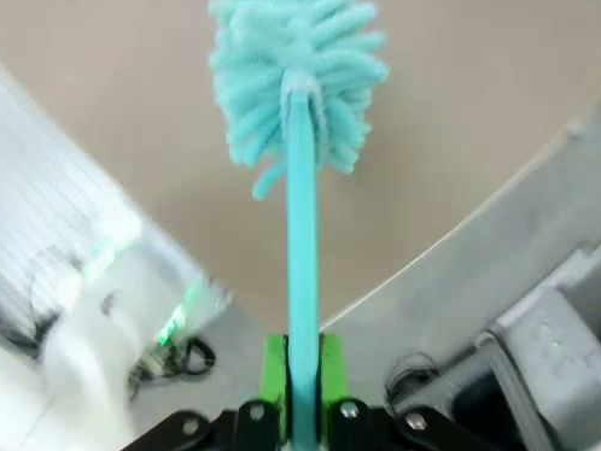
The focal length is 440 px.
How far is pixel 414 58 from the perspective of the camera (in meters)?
0.405

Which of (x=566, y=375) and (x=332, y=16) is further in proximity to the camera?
(x=566, y=375)

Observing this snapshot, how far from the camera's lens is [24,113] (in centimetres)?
57.4

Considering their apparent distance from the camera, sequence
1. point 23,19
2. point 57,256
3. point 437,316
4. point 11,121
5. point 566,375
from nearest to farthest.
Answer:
point 23,19 < point 11,121 < point 57,256 < point 566,375 < point 437,316

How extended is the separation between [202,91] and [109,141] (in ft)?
0.405

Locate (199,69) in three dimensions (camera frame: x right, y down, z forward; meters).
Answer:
(-0.102, -0.161, 0.418)

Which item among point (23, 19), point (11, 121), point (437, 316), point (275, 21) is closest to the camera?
point (275, 21)

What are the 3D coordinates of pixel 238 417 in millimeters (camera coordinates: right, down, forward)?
(-15, 48, 100)

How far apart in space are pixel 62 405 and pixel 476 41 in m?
0.554

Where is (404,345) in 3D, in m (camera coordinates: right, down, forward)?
(0.400, 0.455, 1.583)

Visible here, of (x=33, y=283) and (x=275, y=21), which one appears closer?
(x=275, y=21)

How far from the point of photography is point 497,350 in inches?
56.82

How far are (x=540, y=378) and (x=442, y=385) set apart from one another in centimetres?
40.3

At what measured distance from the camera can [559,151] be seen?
1.289 m

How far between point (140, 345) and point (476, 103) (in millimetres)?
485

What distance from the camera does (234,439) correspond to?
9.2 centimetres

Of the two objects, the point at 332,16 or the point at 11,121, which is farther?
the point at 11,121

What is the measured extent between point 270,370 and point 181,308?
1.895 feet

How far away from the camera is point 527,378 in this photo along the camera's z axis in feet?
4.232

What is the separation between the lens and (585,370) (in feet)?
3.636

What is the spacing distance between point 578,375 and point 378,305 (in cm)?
74.8

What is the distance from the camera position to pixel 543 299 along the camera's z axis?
1.452 meters

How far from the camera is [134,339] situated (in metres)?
0.501
